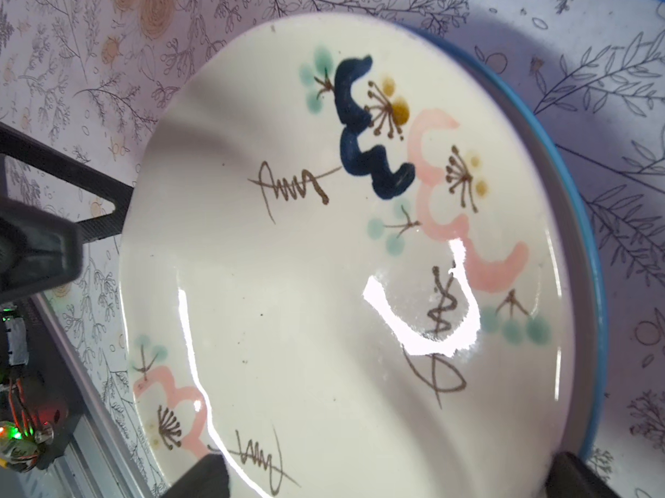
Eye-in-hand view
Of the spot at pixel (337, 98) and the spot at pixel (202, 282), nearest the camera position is the spot at pixel (337, 98).
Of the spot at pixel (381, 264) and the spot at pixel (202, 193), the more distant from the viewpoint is the spot at pixel (202, 193).
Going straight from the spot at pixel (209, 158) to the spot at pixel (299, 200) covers 50 mm.
